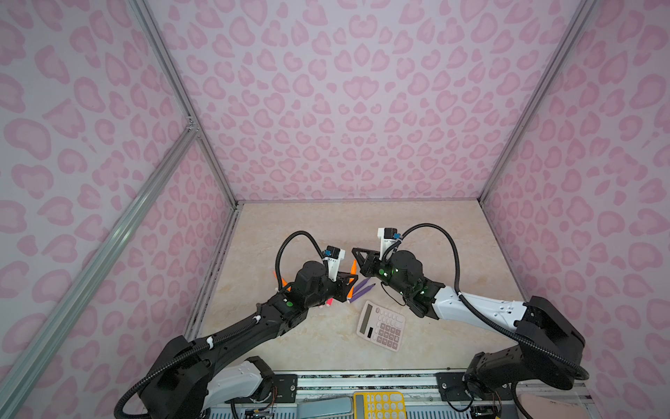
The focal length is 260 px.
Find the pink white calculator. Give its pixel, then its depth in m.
(382, 326), 0.843 m
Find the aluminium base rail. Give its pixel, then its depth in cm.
(285, 390), 74.0 cm
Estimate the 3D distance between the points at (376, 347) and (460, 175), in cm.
81.0
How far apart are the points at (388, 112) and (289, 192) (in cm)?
56.6
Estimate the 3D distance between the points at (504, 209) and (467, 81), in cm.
55.9
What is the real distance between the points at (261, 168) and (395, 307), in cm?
78.7
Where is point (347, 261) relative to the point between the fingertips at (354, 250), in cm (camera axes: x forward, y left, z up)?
-6.9, 2.2, -2.4
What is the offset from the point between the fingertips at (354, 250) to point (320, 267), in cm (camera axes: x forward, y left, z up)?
-15.1, 8.7, -2.6
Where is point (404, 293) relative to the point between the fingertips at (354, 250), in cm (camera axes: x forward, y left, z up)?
-13.2, -12.2, -9.6
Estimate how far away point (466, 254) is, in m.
1.047
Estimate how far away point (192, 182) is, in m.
0.963
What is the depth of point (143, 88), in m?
0.731
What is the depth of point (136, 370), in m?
0.705
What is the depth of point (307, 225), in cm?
114.2
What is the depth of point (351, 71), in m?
0.853
